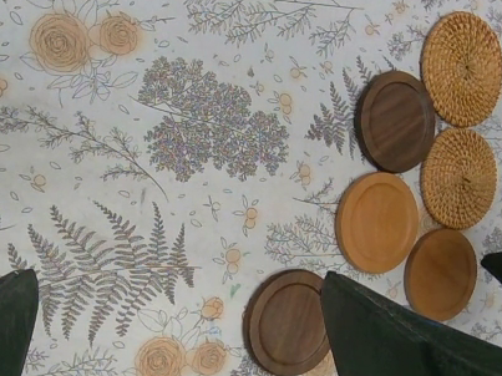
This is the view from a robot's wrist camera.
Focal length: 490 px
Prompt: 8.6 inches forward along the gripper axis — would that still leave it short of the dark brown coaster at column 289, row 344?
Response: No.

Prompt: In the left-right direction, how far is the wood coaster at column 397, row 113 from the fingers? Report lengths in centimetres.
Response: 18.9 centimetres to the right.

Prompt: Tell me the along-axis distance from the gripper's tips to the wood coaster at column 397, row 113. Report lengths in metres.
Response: 0.271 metres.

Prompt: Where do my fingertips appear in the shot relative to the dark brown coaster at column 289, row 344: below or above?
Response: Above.

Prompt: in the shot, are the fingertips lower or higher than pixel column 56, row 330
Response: Higher.

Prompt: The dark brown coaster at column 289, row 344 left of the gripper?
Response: No.

